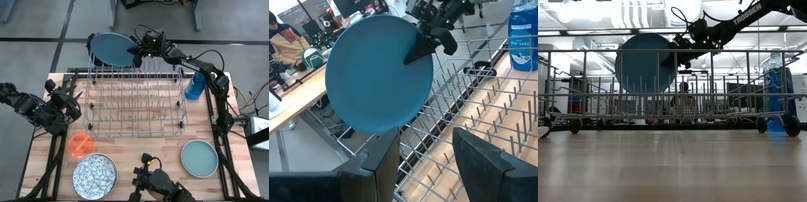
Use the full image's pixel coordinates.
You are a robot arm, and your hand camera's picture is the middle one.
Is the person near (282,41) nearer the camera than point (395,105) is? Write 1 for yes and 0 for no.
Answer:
0
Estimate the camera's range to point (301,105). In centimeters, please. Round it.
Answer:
160cm
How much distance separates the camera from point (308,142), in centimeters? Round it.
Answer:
267cm
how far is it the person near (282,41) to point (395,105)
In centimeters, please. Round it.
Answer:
297cm
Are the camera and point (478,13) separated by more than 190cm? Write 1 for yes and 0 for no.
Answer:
1
